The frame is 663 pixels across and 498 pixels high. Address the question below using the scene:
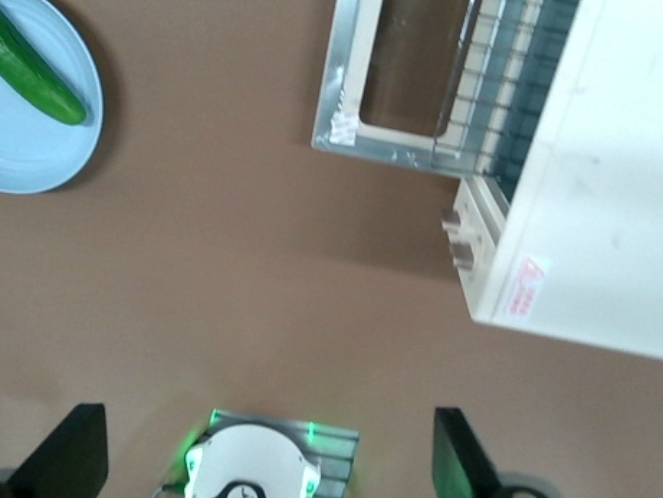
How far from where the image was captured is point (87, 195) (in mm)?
624

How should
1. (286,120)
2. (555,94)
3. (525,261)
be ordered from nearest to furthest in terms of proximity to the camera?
(555,94) < (525,261) < (286,120)

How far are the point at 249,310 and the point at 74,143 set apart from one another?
0.911 ft

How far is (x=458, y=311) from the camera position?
668mm

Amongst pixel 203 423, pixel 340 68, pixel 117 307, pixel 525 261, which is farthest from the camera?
pixel 203 423

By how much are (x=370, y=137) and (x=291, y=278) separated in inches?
8.09

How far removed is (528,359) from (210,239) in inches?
16.19

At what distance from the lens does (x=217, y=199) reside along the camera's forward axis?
0.619 meters

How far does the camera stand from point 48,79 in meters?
0.538

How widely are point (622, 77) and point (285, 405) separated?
0.567 metres

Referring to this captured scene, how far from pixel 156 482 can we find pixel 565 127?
754mm

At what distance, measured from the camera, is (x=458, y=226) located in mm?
522

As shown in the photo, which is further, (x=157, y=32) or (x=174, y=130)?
(x=174, y=130)

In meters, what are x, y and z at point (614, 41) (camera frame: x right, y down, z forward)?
(0.173, -0.127, 0.334)

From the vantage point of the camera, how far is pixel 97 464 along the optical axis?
13.3 cm

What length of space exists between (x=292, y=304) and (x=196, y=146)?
0.221 m

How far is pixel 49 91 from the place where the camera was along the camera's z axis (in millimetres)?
539

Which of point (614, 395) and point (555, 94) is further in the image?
point (614, 395)

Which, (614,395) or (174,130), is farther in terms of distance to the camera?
(614,395)

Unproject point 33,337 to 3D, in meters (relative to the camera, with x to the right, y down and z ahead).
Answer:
(-0.391, 0.116, 0.720)

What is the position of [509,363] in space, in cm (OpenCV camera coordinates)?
(21.9, 14.0, 69.7)

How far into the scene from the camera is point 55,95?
1.779 feet

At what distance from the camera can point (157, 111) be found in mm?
576
